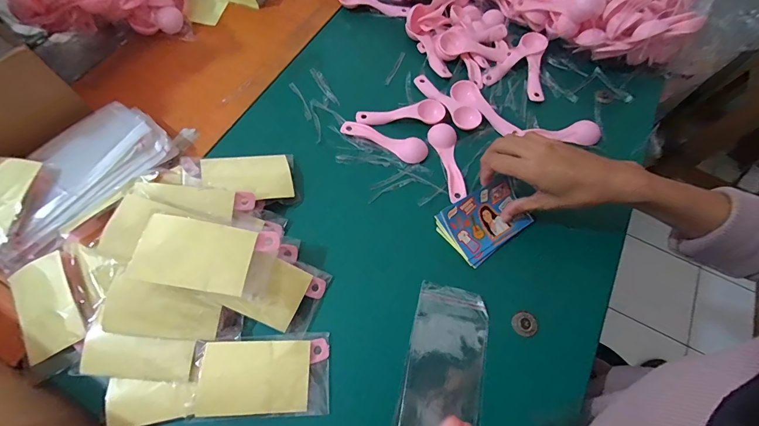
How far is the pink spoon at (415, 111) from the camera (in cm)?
44.9
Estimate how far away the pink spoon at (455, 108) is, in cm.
45.7
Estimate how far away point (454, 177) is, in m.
0.414
